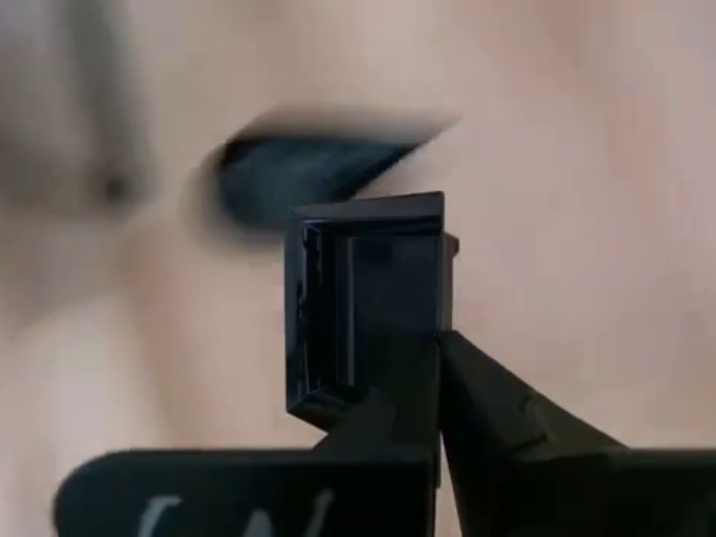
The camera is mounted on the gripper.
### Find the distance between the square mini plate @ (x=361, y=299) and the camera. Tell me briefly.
The depth of the square mini plate @ (x=361, y=299) is 13.3 cm.

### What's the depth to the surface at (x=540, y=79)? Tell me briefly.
The depth of the surface at (x=540, y=79) is 19.0 cm.

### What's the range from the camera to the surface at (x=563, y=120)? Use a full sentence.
Looking through the camera, the surface at (x=563, y=120) is about 18.7 cm away.

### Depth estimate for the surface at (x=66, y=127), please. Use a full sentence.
The estimated depth of the surface at (x=66, y=127) from the camera is 22.3 cm.

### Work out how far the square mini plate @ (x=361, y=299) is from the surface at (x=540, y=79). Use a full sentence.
The vector from the square mini plate @ (x=361, y=299) to the surface at (x=540, y=79) has a length of 12.5 cm.

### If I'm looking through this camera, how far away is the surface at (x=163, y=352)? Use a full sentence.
In this image, the depth of the surface at (x=163, y=352) is roughly 20.5 cm.

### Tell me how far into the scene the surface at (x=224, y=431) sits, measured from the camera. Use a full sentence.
The distance from the camera to the surface at (x=224, y=431) is 19.8 cm.

